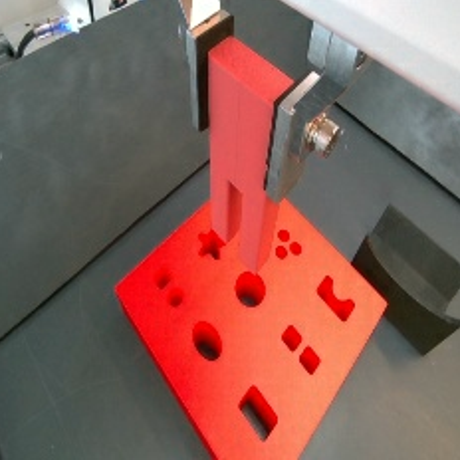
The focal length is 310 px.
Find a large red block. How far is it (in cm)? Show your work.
Position in the image: (254, 363)
Edges: (179, 397), (335, 250)
Span in pixels = √((335 − 179)² + (397 − 250)²) = 214 px
Actual span ≈ 22.7 cm
Depth = focal length × actual span ÷ span in pixels = 310 × 22.7 ÷ 214 = 32.9 cm
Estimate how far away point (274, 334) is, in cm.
34.1
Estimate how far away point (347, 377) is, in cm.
37.0
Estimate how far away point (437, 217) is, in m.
0.49
